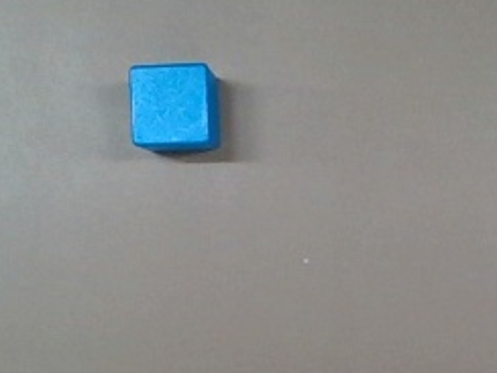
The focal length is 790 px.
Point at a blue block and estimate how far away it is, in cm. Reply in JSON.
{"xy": [174, 96], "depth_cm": 48.6}
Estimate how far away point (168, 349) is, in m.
0.553
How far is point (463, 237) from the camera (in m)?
0.543
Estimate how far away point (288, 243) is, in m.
0.545
